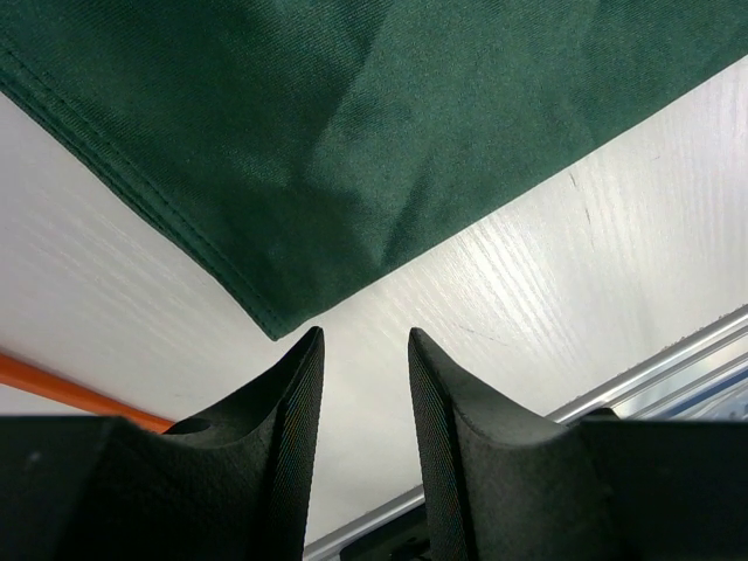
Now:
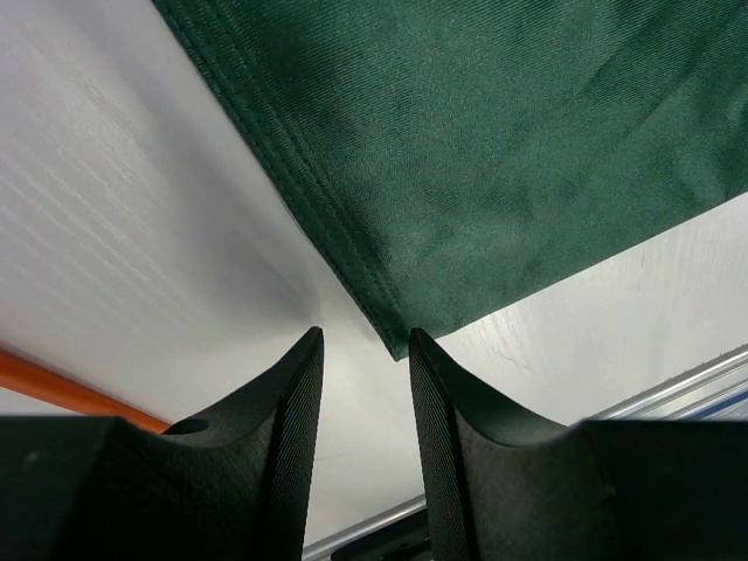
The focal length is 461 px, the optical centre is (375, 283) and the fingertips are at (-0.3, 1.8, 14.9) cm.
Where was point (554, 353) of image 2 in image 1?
[522, 322]
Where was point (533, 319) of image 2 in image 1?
[485, 284]
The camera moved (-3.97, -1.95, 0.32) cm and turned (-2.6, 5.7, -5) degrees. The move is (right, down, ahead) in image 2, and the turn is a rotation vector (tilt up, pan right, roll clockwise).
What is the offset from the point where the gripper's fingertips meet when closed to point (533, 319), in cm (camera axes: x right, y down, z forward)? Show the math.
Same point in image 1: (485, 284)
Lens distortion: small
Without the rotation = (485, 284) rotated by (2.6, -5.7, 5) degrees = (438, 271)
Shift in x = 438 - 533 = -95 px
Pixels from centre = 438 - 375 = 63 px
Depth = (focal length × move right - pixels from centre × move ahead) / shift = (461 × (-3.97) - 63 × 0.32) / (-95) = (-1830.17 - 20.16) / (-95) = -1850.33 / (-95) = 19.5 cm
Right of the camera = (x - centre x) × depth / focal length = (533 - 375) × 19.5 / 461 = 6.7 cm
Down from the camera = (y - centre y) × depth / focal length = (319 - 283) × 19.5 / 461 = 1.5 cm
From the fingertips = (right, down, depth) - fingertips = (6.7, 1.5, 19.5) - (-0.3, 1.8, 14.9) = (7.0, -0.3, 4.6) cm
Between the fingers? no
